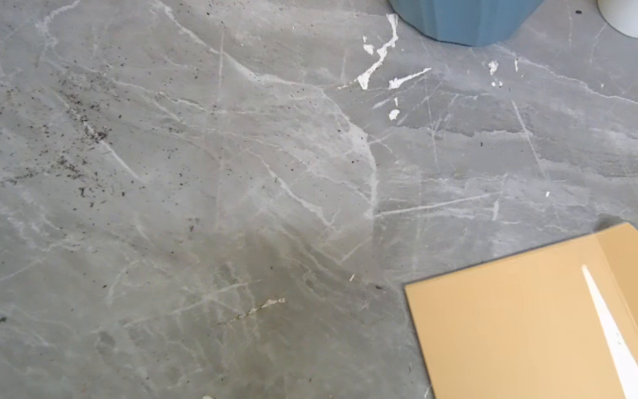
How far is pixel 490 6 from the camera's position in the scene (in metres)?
0.214

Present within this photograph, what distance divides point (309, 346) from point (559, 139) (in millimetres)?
176

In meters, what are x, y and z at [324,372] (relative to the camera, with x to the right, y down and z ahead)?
(0.004, 0.069, 0.184)

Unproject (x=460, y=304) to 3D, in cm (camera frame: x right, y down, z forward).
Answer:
(6.8, 4.7, 19.3)

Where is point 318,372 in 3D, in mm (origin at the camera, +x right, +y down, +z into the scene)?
(2, 69, 184)

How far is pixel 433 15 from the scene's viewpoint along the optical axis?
0.771ft

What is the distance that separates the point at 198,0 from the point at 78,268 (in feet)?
0.504

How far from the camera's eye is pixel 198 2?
0.266 metres

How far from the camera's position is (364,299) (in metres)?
0.195

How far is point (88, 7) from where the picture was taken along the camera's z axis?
26.2cm

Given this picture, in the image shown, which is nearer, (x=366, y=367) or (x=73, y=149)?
(x=366, y=367)

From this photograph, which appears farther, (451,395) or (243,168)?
(243,168)

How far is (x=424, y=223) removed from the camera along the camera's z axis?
8.24 inches

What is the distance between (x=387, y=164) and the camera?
223mm

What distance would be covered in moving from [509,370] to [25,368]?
197 millimetres

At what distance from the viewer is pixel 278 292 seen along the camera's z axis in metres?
0.198

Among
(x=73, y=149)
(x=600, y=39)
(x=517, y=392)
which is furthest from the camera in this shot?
(x=600, y=39)

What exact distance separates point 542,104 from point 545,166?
4.2 cm

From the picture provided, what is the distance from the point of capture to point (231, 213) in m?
0.213

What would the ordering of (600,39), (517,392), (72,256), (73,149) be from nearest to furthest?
1. (517,392)
2. (72,256)
3. (73,149)
4. (600,39)

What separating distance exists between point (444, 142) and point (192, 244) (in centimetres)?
13.7

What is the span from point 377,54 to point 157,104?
4.83 inches

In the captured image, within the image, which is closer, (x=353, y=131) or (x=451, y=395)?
(x=451, y=395)
